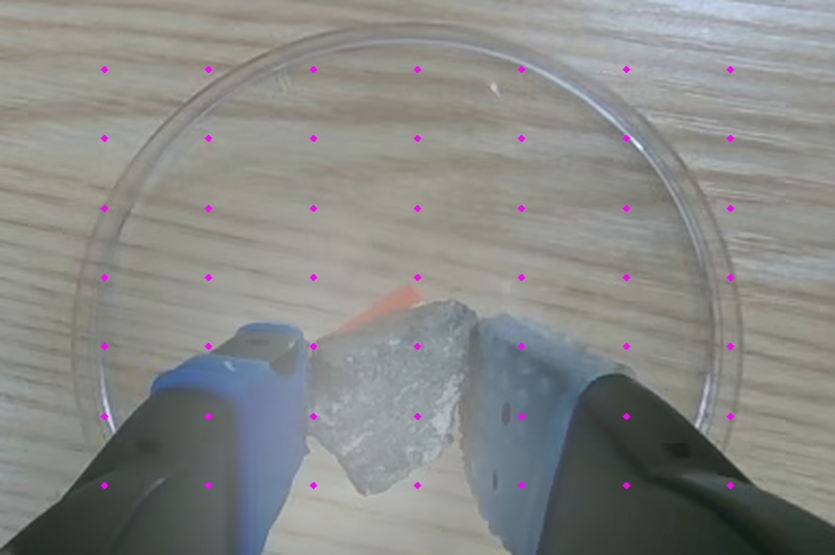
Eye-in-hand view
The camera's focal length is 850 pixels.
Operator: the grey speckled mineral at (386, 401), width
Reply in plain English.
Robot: Approximately 0.023m.
